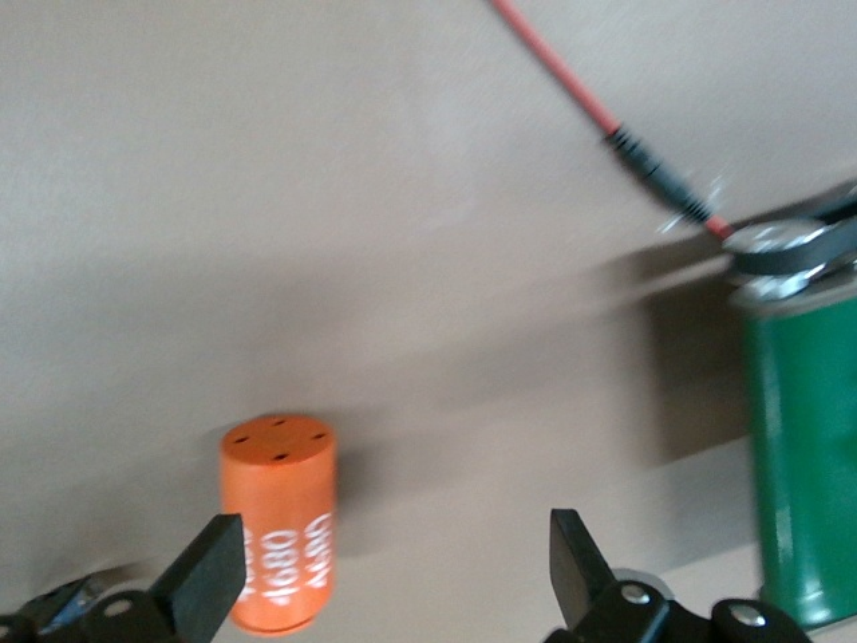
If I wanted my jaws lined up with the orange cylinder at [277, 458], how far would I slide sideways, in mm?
Should be 51 mm to the left.
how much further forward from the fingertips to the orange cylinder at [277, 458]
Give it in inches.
Roughly 1.6 in ahead of the tips.
